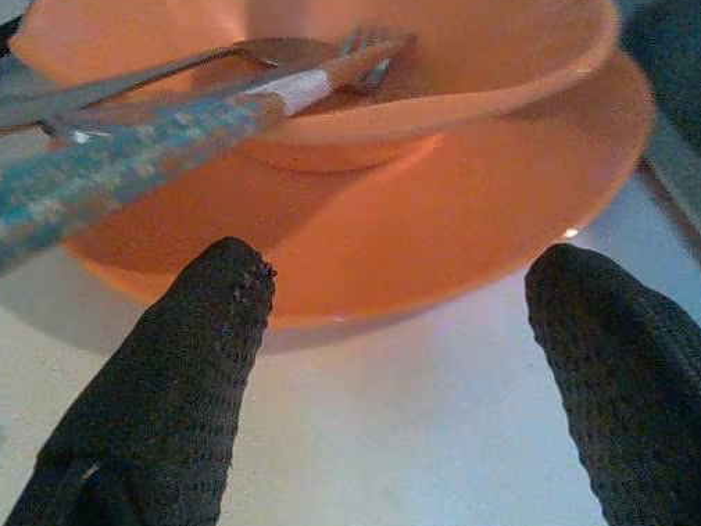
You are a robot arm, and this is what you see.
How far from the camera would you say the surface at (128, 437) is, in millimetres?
The camera is 59 mm from the surface at (128, 437).
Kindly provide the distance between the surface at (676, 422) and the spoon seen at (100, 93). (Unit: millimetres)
Around 138 mm.
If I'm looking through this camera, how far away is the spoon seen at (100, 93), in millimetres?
Maybe 139 mm.
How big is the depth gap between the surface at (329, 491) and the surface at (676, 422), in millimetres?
The surface at (329, 491) is farther by 75 mm.
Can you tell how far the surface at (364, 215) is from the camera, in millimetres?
It's 191 mm away.
